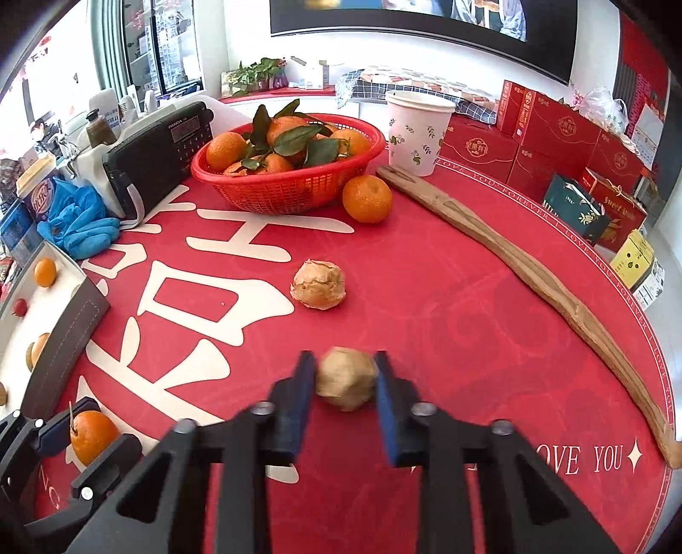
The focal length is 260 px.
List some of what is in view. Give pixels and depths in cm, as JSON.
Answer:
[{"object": "paper cup", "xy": [418, 137], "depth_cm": 21.2}, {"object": "wrinkled brown fruit", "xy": [348, 379], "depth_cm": 10.3}, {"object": "loose mandarin", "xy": [367, 198], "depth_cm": 17.6}, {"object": "long wooden stick", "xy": [533, 273], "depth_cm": 15.9}]

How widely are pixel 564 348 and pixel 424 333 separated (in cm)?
10.7

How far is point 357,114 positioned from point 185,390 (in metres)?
1.541

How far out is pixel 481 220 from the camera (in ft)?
0.637

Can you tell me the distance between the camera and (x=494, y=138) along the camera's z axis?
0.893 m

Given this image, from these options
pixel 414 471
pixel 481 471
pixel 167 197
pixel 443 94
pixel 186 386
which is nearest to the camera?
pixel 481 471

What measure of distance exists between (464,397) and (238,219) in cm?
21.0

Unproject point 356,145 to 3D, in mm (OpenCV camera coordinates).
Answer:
(9, -109, 175)

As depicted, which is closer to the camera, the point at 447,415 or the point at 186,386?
the point at 447,415

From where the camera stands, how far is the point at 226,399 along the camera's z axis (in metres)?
0.116

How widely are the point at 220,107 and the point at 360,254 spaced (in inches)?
12.48

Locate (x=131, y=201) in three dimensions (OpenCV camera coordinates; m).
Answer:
(-0.217, -0.093, 0.193)

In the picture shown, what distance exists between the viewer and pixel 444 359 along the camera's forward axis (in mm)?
131

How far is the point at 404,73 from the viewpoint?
1052mm

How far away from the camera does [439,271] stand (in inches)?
6.66

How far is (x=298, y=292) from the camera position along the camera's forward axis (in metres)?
0.141

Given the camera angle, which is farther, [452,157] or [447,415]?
[452,157]

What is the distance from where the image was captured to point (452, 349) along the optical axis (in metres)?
0.134
